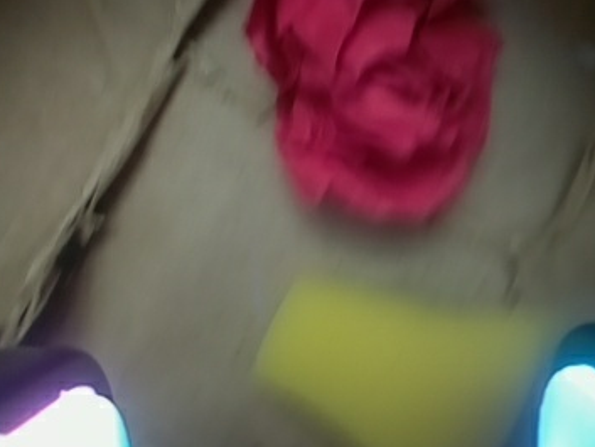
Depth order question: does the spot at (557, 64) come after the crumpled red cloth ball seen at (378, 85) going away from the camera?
yes
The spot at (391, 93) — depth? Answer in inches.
4.0 inches
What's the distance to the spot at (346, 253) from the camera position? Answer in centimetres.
14.2 centimetres
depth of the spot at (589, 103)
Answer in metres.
0.131 metres
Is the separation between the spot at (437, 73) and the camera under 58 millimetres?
no
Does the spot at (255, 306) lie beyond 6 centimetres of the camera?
yes
